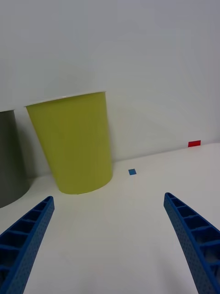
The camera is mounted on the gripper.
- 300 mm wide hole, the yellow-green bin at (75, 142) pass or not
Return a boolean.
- true
